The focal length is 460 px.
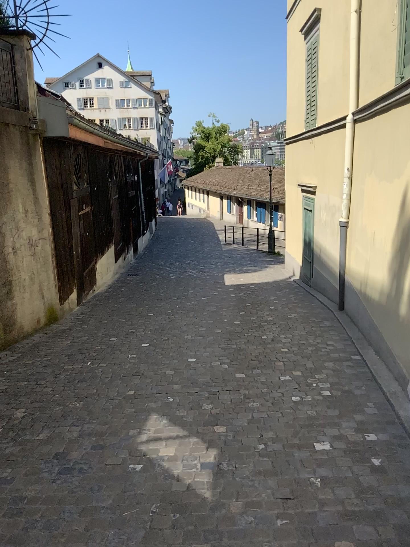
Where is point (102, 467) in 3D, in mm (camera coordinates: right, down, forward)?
(-632, 1198, 2785)

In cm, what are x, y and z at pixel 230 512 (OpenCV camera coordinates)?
(12, 121, 229)

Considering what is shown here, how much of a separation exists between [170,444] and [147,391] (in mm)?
1082

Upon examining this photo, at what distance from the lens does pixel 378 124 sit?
458cm

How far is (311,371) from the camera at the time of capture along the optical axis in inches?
170

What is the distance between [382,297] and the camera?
4492 mm

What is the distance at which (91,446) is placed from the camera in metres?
3.07

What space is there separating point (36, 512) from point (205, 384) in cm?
199

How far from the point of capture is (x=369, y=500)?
2340 millimetres

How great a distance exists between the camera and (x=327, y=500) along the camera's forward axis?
2350 millimetres

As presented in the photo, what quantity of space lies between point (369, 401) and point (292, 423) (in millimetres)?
713

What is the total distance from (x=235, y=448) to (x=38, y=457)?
1.29 m

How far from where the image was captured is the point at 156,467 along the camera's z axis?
275cm

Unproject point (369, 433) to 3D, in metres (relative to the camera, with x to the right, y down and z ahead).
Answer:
(1.09, 1.07, 3.03)

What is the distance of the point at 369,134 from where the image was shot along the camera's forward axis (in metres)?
4.88

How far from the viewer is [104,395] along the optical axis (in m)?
4.03
